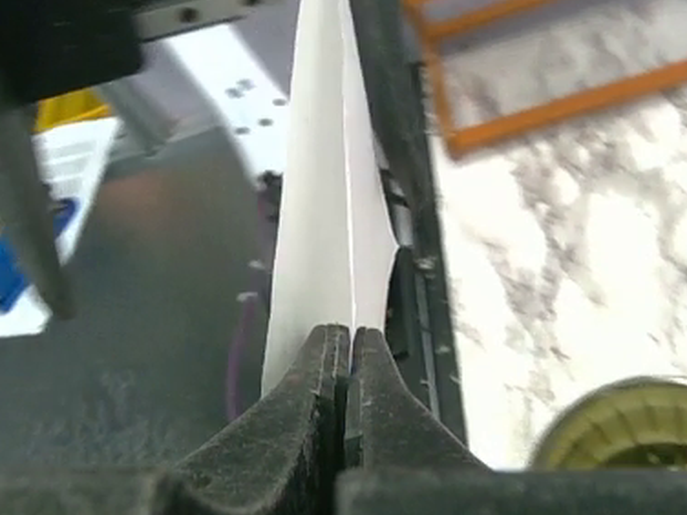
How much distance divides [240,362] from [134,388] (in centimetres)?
11.1

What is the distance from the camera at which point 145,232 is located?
78.8 cm

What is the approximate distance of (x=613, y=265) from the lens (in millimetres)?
551

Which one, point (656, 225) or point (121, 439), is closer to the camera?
point (656, 225)

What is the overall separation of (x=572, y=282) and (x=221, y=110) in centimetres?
29.7

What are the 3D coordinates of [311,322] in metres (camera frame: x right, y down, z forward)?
(-0.007, 0.014, 0.151)

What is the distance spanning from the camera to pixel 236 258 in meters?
0.71

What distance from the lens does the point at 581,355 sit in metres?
0.52

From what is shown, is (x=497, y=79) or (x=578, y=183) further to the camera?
(x=497, y=79)

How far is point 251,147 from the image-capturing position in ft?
1.70

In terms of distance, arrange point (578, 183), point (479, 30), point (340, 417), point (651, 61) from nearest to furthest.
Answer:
1. point (340, 417)
2. point (578, 183)
3. point (651, 61)
4. point (479, 30)

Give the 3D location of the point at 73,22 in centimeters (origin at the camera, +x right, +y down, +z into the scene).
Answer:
(-7.3, -6.4, 19.6)

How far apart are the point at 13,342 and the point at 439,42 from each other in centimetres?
55.3

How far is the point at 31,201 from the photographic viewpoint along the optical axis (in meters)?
0.17

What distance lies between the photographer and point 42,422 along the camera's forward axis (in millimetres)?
692

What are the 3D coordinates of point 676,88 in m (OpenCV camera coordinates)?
(0.298, -0.151, 0.621)

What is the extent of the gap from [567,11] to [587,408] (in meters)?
0.56

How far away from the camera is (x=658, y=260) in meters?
0.54

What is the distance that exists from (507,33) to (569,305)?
337 mm

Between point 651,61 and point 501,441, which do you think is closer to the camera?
point 501,441

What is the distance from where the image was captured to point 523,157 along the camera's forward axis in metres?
0.65

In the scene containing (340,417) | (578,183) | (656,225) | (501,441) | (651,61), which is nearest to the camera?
(340,417)

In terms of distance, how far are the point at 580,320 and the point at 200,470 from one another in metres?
0.50
